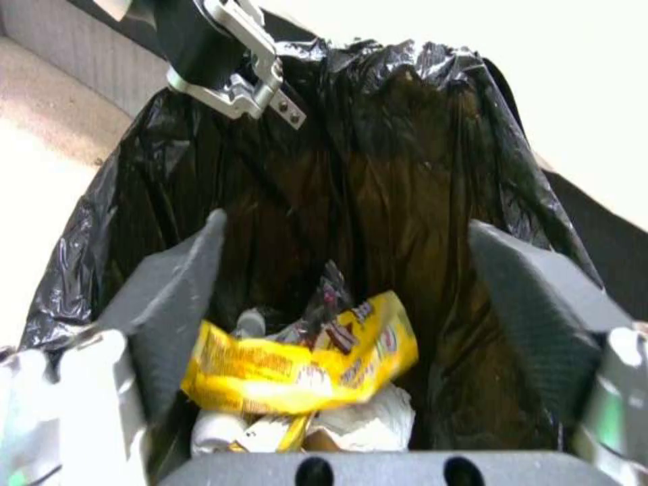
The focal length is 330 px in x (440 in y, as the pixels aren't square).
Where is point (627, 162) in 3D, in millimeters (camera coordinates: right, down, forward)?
(363, -73, 389)

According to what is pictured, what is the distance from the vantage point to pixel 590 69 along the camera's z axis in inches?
14.46

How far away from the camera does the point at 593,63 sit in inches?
14.35

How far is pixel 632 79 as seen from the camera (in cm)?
36.3

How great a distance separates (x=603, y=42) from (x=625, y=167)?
11.8 centimetres

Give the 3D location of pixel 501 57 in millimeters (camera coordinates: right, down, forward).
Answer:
(207, -163, 380)

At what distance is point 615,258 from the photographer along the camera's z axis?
0.454m

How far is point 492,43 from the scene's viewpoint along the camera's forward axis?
37.6cm

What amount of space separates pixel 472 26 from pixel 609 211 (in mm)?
263

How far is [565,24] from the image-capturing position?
0.356m

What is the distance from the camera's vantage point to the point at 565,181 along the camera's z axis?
1.379 ft

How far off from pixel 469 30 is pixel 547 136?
0.452 feet

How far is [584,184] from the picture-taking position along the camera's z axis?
0.410 meters

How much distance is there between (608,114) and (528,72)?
0.101 m
